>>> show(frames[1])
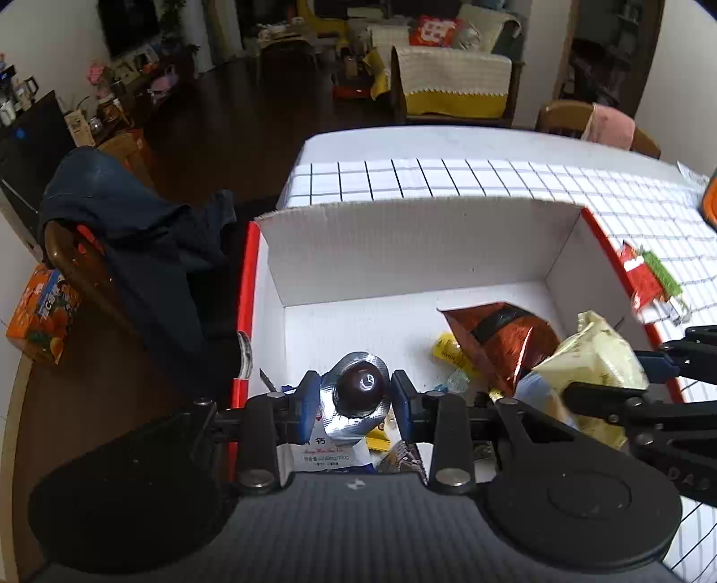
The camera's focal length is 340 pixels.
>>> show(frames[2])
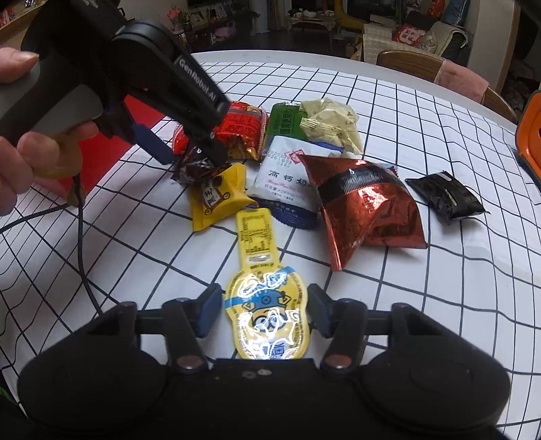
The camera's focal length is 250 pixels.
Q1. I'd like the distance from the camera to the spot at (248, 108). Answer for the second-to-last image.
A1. 2.29 m

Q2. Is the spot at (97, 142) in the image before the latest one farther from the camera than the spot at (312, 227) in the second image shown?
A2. yes

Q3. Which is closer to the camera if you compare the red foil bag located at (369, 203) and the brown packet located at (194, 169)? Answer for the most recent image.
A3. the red foil bag

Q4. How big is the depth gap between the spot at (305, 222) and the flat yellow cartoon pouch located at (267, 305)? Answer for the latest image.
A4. 0.05 m

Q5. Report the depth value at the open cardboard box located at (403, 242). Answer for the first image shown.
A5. 0.26 m

